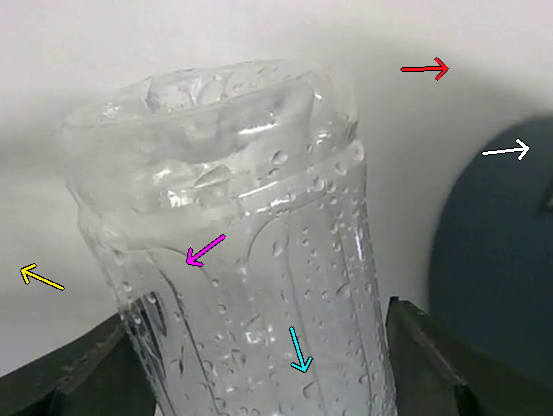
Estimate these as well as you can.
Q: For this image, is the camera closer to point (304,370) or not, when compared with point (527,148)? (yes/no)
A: Yes
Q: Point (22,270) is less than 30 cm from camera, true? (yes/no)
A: Yes
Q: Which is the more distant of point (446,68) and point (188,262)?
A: point (446,68)
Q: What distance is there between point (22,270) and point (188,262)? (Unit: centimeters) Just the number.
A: 8.0
